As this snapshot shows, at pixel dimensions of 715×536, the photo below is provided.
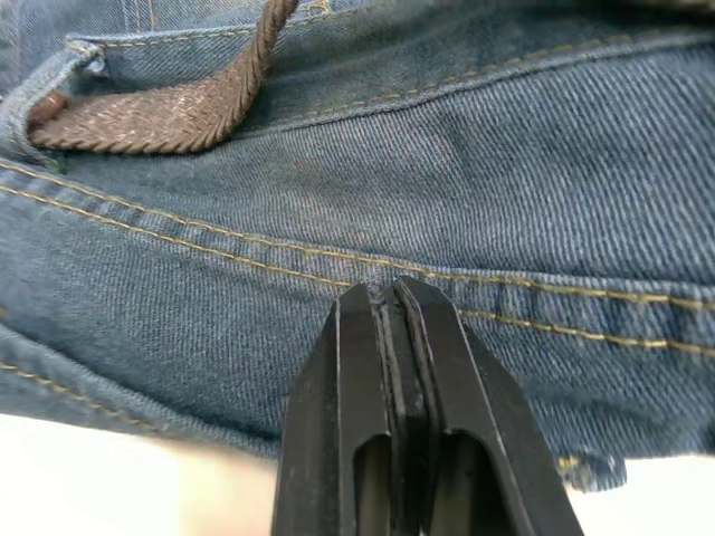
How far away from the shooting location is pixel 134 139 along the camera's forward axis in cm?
12.8

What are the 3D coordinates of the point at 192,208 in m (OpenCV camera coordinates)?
(-0.045, -0.015, 0.119)

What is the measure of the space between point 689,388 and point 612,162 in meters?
0.043

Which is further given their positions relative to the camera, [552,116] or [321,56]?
[321,56]

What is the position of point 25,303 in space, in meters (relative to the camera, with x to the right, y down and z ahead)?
(-0.089, 0.011, 0.117)

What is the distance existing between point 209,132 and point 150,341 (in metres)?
0.060

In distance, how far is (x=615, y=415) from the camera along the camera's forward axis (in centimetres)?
8.2

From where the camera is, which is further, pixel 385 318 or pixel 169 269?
pixel 169 269

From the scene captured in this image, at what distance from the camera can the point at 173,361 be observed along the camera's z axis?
10.6cm

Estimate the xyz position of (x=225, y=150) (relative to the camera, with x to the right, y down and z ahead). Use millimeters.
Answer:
(-37, -32, 124)

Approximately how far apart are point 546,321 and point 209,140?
100 mm

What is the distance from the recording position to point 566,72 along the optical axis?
0.087 metres

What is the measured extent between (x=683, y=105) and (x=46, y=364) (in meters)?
0.155

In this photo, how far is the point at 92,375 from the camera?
0.111 m

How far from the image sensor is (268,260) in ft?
0.356

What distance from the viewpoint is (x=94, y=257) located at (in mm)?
115

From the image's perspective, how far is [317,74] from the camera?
0.393 ft

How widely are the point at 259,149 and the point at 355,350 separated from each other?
0.249 ft

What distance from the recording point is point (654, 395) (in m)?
0.077

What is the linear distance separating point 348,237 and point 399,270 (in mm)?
16
